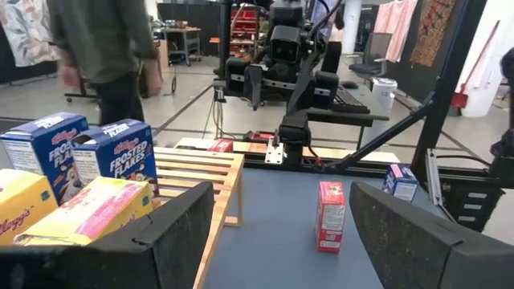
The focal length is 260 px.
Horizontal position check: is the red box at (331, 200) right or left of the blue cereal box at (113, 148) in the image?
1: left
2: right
2
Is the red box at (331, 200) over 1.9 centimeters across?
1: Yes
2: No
1
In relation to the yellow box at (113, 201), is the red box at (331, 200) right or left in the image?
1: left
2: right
2
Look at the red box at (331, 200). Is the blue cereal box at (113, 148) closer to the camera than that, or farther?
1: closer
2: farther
1
